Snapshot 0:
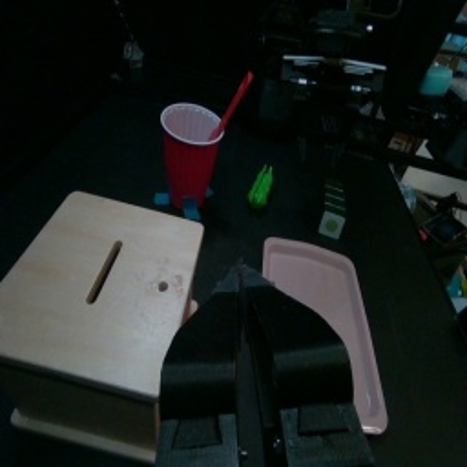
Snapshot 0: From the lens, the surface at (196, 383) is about 0.07 meters away.
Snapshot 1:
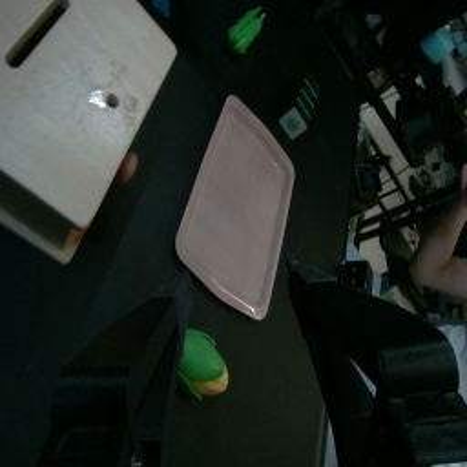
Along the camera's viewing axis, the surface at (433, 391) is 0.07 meters out.
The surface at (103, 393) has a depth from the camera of 0.07 meters.
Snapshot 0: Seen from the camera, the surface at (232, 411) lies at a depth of 0.07 meters.
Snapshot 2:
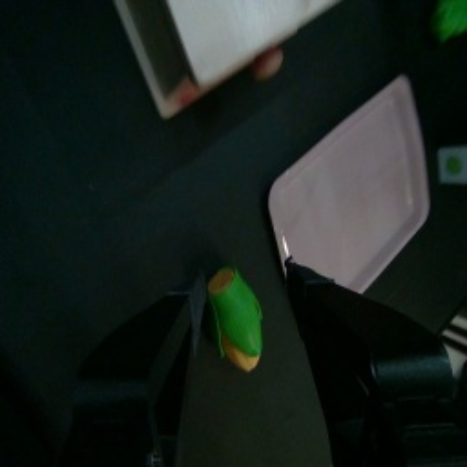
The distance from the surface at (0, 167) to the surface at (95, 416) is 0.19 meters.
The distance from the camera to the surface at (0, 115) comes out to 0.19 meters.
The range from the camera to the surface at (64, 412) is 0.22 meters.
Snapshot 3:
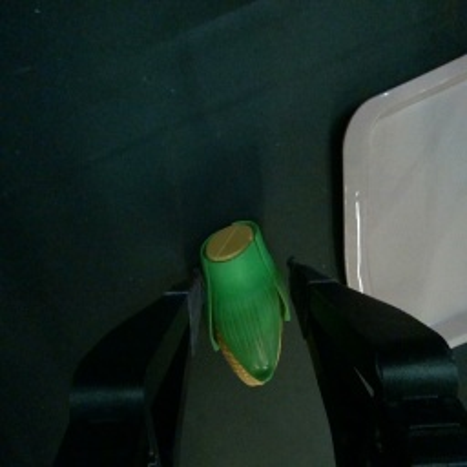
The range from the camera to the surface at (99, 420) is 0.07 meters.
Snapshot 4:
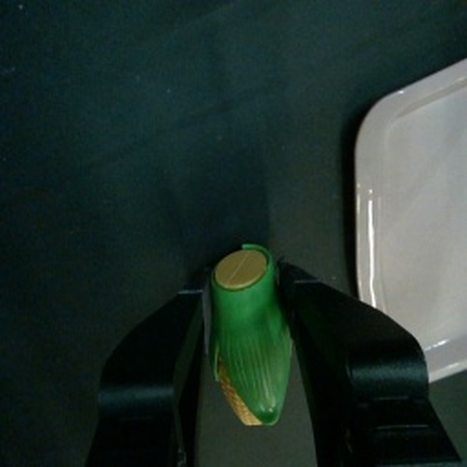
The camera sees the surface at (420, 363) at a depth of 0.07 meters.
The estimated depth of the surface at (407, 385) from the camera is 0.07 meters.
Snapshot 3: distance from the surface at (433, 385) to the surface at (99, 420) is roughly 0.08 meters
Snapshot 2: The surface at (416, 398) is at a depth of 0.07 meters.
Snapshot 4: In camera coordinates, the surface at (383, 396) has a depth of 0.07 meters.
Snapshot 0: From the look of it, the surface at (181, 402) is 0.07 meters from the camera.
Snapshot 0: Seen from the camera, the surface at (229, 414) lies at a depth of 0.07 meters.
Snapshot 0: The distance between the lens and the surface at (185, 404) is 0.07 meters.
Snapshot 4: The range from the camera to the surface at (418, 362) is 0.07 meters.
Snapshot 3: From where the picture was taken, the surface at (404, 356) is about 0.07 meters away.
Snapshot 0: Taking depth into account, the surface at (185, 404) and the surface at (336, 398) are 0.04 meters apart.
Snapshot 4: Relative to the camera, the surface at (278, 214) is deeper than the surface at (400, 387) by 0.08 meters.
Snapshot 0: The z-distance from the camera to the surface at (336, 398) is 0.07 meters.
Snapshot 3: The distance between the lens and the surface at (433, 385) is 0.07 meters.
